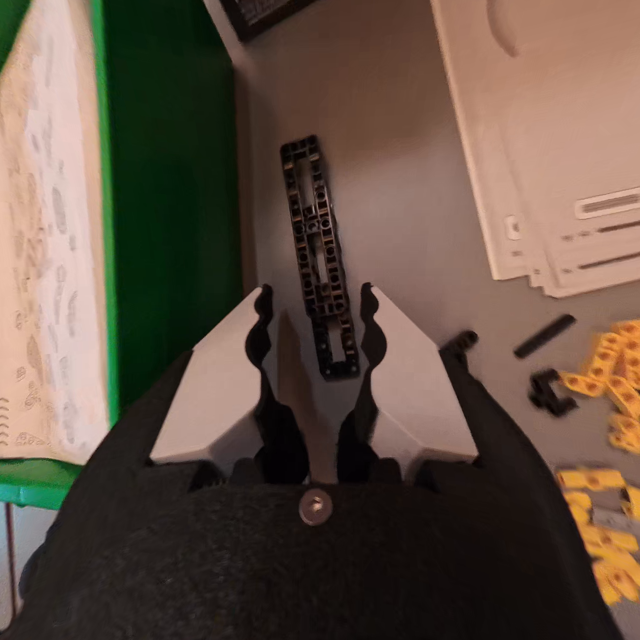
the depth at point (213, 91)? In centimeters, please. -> Roughly 15.2 centimeters.
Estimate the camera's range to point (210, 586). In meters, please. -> Roughly 0.041 meters.
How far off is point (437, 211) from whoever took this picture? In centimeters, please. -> Somewhere near 15.4 centimeters.
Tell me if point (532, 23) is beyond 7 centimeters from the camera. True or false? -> true
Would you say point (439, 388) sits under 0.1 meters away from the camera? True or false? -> true
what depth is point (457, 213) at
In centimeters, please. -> Roughly 15.1 centimeters.
